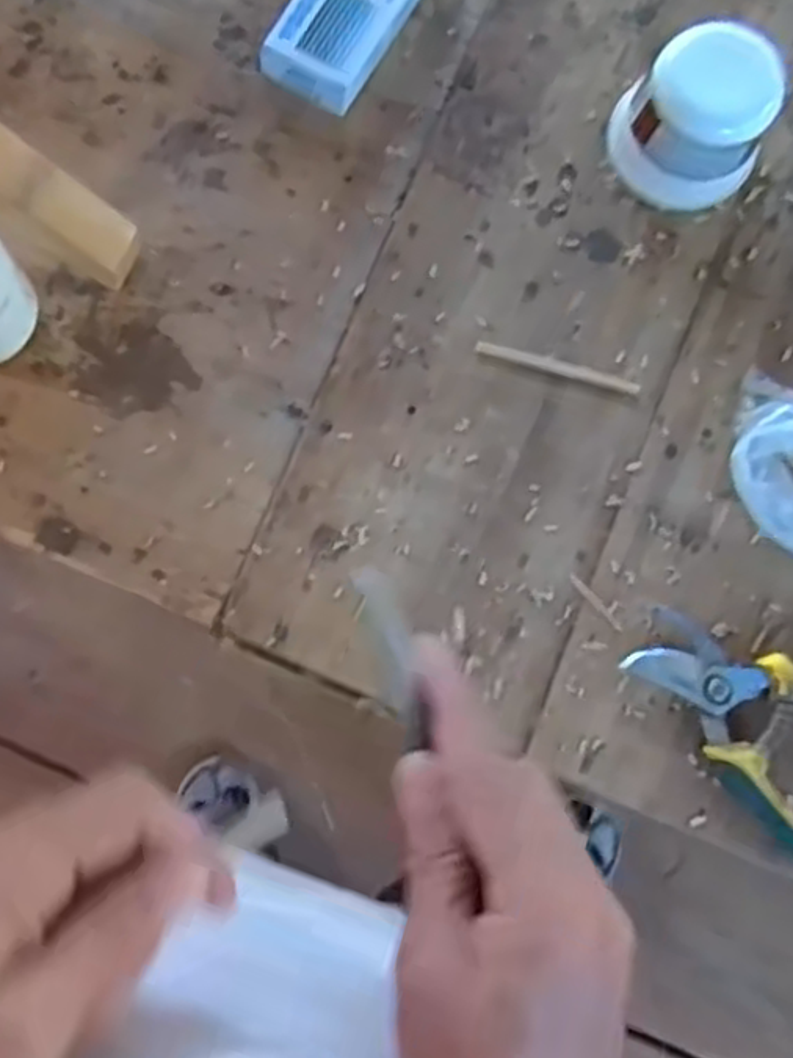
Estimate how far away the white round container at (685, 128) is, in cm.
63.5
